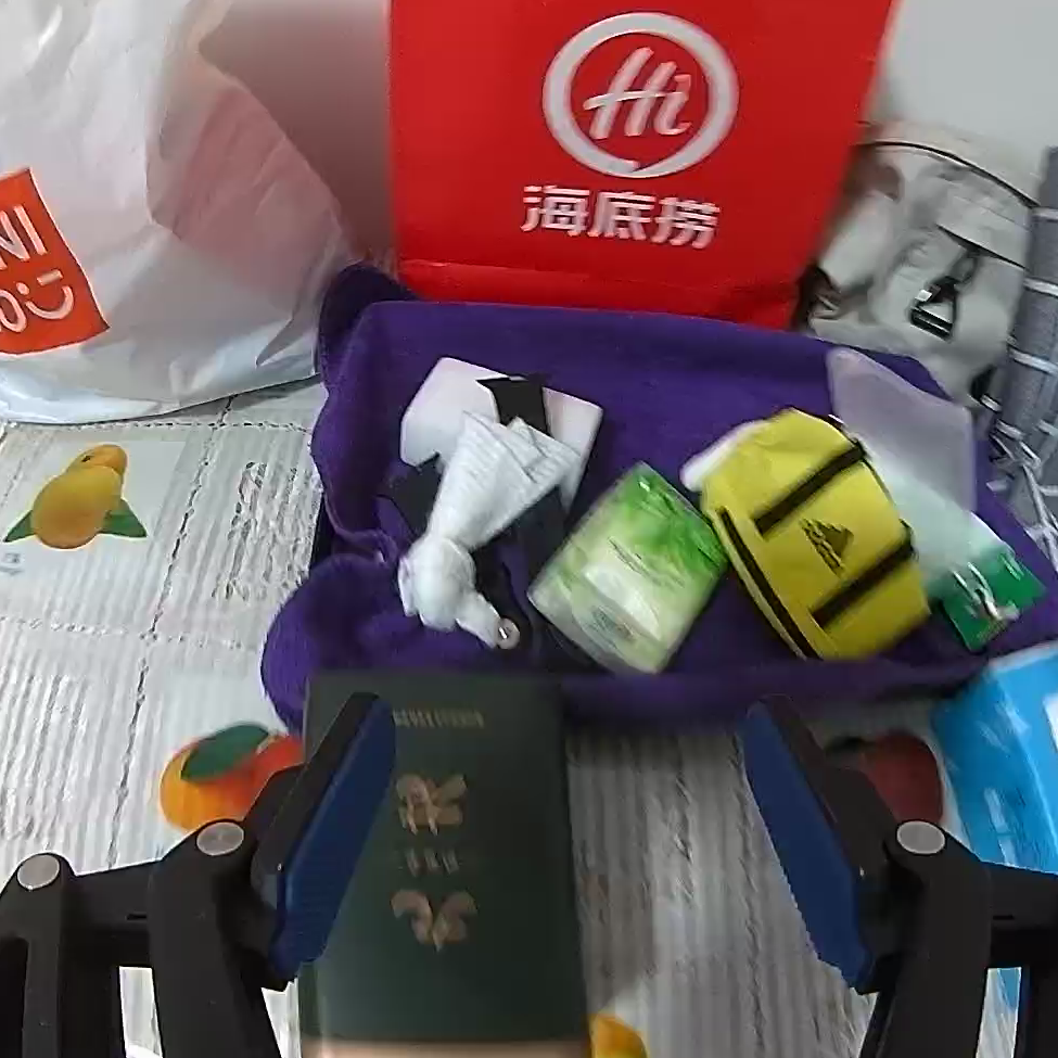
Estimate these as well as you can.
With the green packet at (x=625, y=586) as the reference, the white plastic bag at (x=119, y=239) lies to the left in the picture.
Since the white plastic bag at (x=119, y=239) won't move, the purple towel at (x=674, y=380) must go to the left in the image to meet it.
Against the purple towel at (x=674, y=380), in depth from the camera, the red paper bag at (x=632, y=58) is closer.
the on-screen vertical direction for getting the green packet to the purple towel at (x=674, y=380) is up
